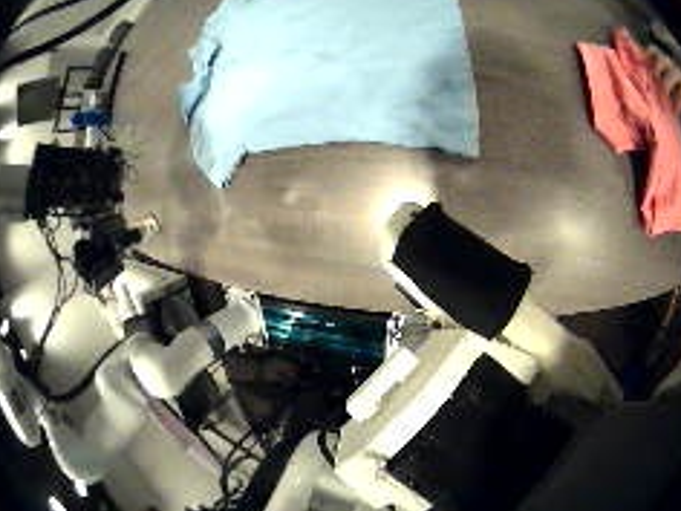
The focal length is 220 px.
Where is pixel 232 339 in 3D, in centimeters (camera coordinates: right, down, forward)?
(-26.4, 20.6, 47.9)

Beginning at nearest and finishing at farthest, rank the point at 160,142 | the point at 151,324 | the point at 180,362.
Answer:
1. the point at 180,362
2. the point at 160,142
3. the point at 151,324

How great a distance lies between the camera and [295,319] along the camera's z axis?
509 millimetres

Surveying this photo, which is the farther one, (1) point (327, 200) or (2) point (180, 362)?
(2) point (180, 362)

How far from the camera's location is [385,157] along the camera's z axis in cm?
26.2

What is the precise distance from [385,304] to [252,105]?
38.8 centimetres

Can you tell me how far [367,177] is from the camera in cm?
27.9

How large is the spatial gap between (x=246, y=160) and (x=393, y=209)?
265 millimetres

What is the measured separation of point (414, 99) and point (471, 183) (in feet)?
0.411

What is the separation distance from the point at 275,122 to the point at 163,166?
1.339 feet

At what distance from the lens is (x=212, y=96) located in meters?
0.319

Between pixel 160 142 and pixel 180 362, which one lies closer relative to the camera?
pixel 180 362

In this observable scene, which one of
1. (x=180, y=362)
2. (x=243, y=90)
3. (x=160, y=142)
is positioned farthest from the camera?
(x=160, y=142)

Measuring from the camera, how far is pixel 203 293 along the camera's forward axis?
5.976ft

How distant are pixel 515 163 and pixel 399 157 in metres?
0.146

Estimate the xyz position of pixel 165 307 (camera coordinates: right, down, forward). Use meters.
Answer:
(-1.334, 0.405, 1.352)

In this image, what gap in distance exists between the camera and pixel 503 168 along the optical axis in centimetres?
21.1

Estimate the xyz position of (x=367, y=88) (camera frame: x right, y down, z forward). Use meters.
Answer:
(0.036, -0.217, 0.236)

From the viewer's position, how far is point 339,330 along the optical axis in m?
0.473

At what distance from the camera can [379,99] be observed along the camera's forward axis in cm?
23.7

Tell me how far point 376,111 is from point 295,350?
561mm

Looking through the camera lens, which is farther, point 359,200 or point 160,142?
point 160,142

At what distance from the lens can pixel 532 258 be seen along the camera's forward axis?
22.3 cm
